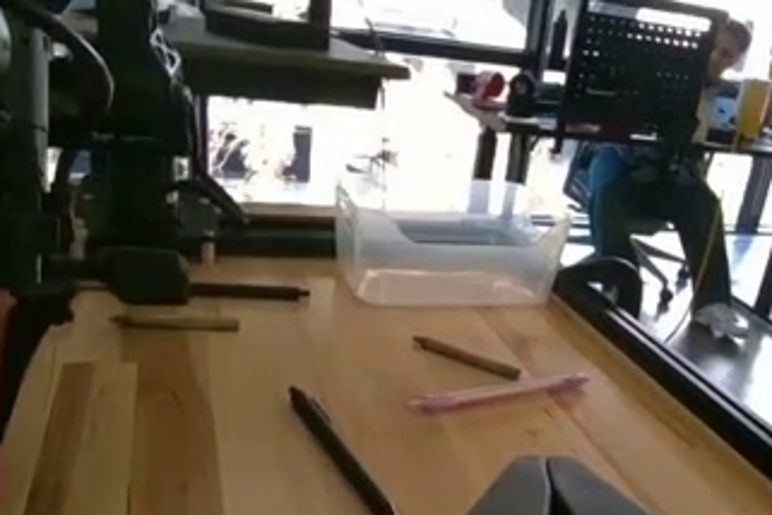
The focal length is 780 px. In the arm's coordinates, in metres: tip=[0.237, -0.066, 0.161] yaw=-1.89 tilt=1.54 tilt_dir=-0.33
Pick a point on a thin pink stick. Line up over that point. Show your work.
Thin pink stick: pixel (472, 398)
Going straight down, the gripper lands: below the picture
Offset right in the picture: about 0.011 m
Offset up in the picture: about 0.378 m
Picture right, in the arm's axes = (cos(yaw), sin(yaw)) = (cos(-1.89), sin(-1.89)) = (-0.314, -0.949)
Picture up, in the arm's axes = (-sin(yaw), cos(yaw)) = (0.949, -0.314)
Move = offset right * picture right + offset up * picture up = 0.011 * (-0.314, -0.949) + 0.378 * (0.949, -0.314) = (0.355, -0.129) m
Goal = tip + move = (0.237, -0.066) + (0.355, -0.129) = (0.592, -0.195) m
Distance to move = sqrt(0.355^2 + (-0.129)^2) = 0.378 m
Lined up to begin with (within 0.02 m)? 0.378 >= 0.02, so no
